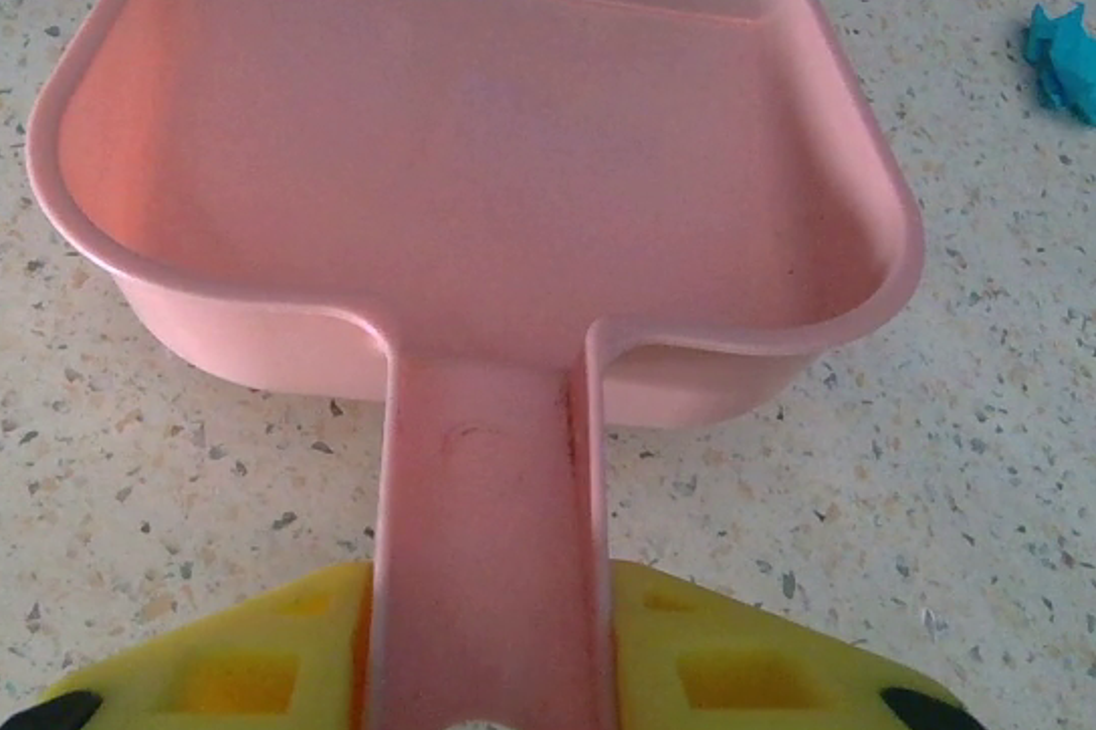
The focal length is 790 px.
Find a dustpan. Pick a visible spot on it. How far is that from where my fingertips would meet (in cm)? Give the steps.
Where the fingertips would meet: at (485, 609), depth ≈ 9.3 cm
Dustpan: at (471, 128), depth ≈ 16.1 cm
Forward = object depth - fingertip depth = 16.1 - 9.3 = 6.8 cm
Right of the fingertips ≈ -0.2 cm
Down from the fingertips ≈ -7.3 cm
Distance = sqrt(forward^2 + right^2 + down^2) = sqrt(6.8^2 + (-0.2)^2 + (-7.3)^2) = 10.0 cm
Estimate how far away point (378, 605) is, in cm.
7.9
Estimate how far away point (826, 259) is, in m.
0.15
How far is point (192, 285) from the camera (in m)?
0.10
